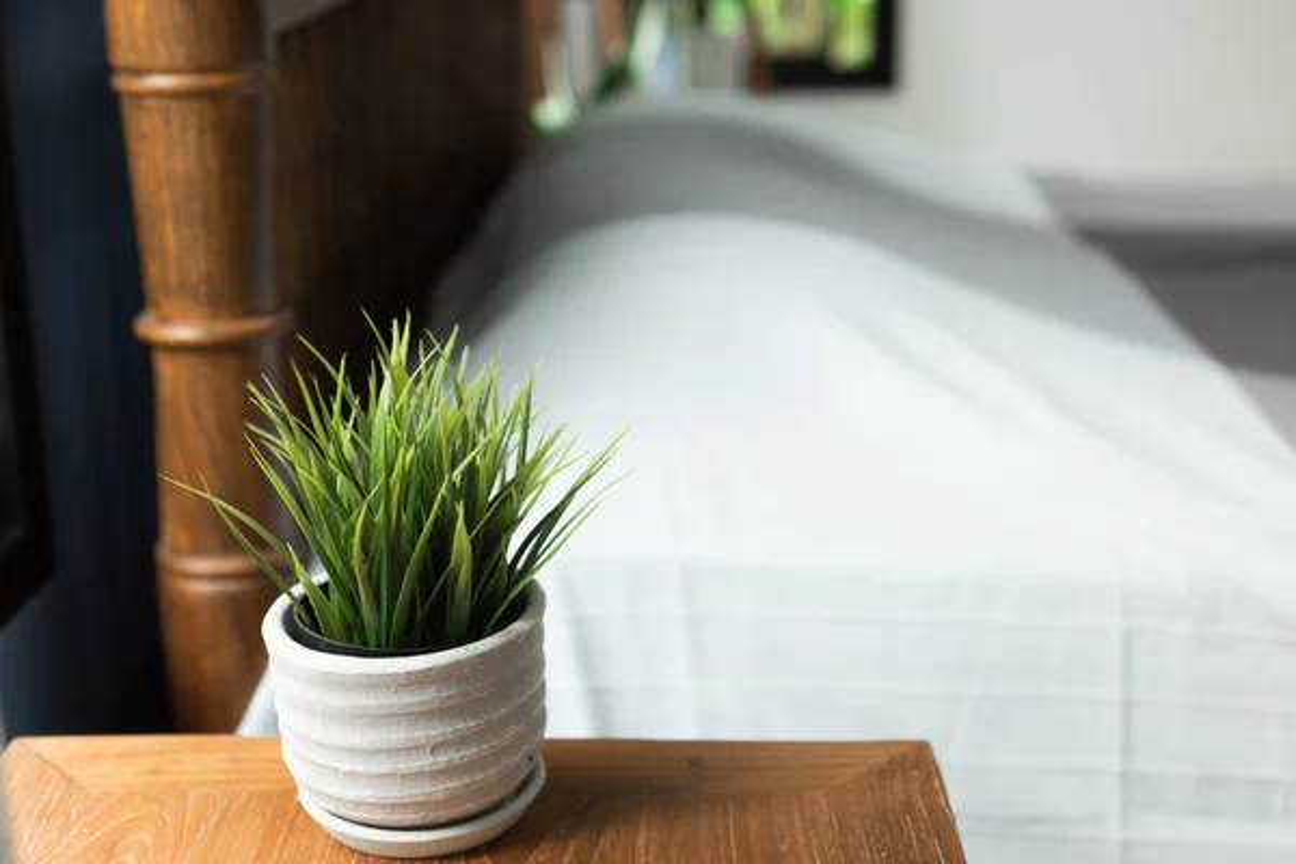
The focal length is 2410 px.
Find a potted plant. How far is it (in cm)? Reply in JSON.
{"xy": [411, 592], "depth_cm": 98.1}
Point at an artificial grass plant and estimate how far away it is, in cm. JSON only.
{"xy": [411, 495], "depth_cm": 97.8}
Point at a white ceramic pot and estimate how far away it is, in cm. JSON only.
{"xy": [411, 724], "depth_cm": 96.3}
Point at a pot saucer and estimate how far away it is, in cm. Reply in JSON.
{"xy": [430, 834], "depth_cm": 98.6}
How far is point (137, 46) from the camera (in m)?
1.220
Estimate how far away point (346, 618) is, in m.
0.989
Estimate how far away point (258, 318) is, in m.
1.277
